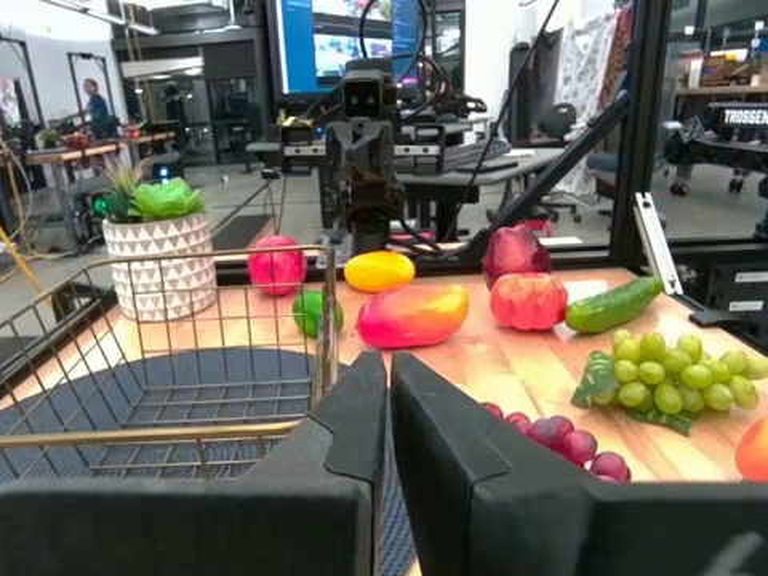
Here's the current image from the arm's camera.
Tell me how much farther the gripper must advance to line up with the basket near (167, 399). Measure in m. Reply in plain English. The forward offset of the basket near (167, 399) from the gripper's fingertips along the tool axis is 0.310 meters.
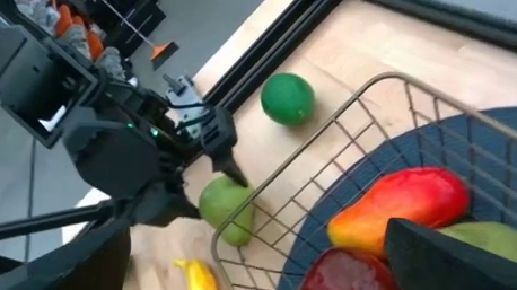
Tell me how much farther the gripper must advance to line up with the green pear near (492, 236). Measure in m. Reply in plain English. The forward offset of the green pear near (492, 236) from the gripper's fingertips along the tool axis is 0.122 meters.
